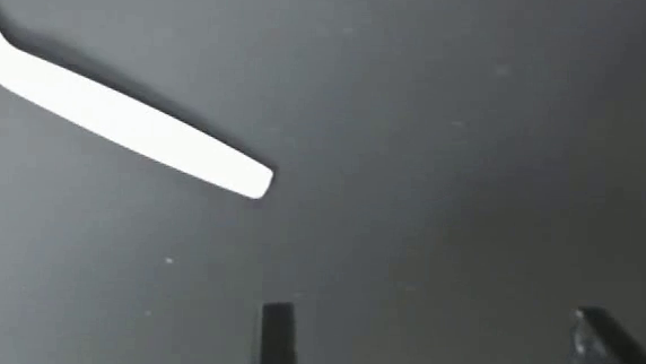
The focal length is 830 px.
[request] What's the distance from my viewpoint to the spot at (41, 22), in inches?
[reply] ~10.1 inches
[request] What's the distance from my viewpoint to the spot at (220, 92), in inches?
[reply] ~10.0 inches
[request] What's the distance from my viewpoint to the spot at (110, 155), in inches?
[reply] ~10.6 inches
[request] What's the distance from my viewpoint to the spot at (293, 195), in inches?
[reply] ~10.3 inches
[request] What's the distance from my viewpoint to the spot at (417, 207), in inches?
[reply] ~10.1 inches
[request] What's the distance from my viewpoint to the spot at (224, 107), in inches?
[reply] ~10.1 inches
